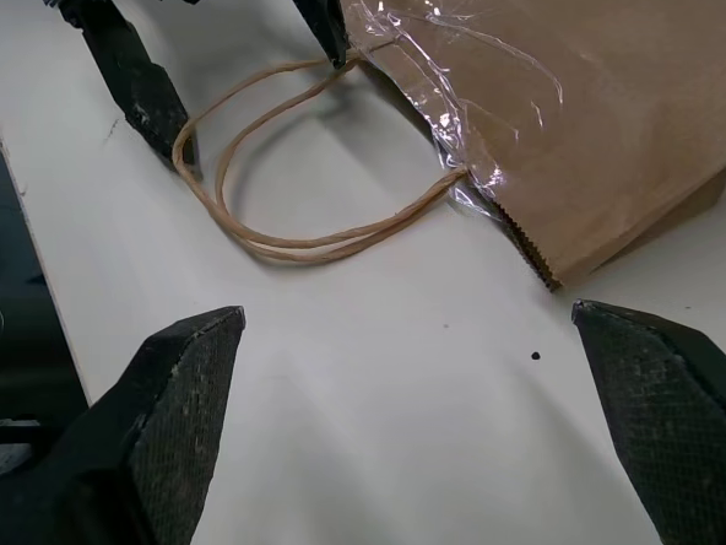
Query: Report the depth value at pixel column 500, row 398. No need to be exact.
Result: 15 cm
Query: What is the true 3D distance from pixel column 567, row 113 to pixel column 393, row 242? No need to be exact.
Result: 8 cm
Query: I'd like the distance from the camera to pixel column 393, row 242. No need to be exact.
Result: 18 cm
Query: What is the depth value of pixel column 667, row 179? No need to be exact.
Result: 15 cm
Query: Please tell me the depth of pixel column 393, row 426 as seen from the camera. No need to be exact.
Result: 15 cm
